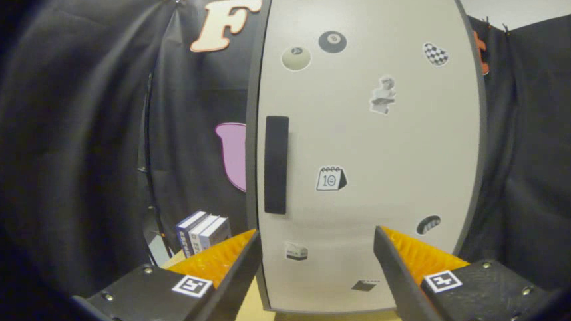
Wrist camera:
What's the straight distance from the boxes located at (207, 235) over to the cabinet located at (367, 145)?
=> Approximately 19.4 inches.
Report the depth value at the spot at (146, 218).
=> I'd estimate 31.6 inches.
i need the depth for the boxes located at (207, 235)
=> Around 21.2 inches.
